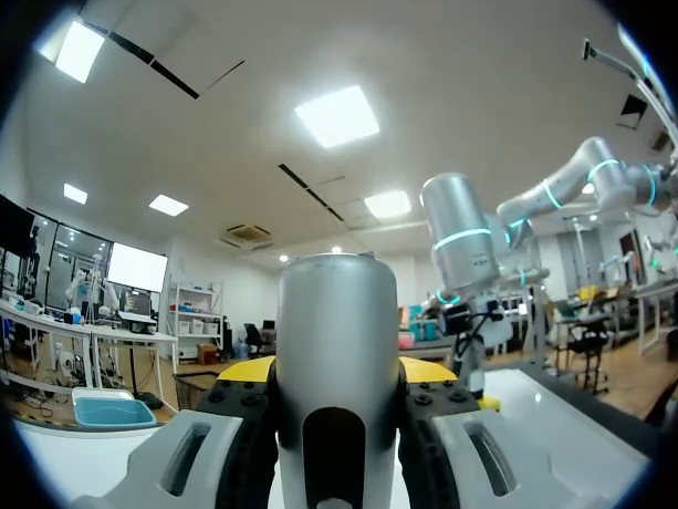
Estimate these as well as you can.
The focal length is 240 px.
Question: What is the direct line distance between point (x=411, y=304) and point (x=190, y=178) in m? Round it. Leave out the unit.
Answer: 4.9

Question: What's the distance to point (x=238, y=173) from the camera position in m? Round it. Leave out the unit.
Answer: 2.6

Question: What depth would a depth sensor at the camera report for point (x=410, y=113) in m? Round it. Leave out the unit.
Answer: 1.8

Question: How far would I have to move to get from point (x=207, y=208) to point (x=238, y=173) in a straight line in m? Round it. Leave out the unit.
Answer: 1.2

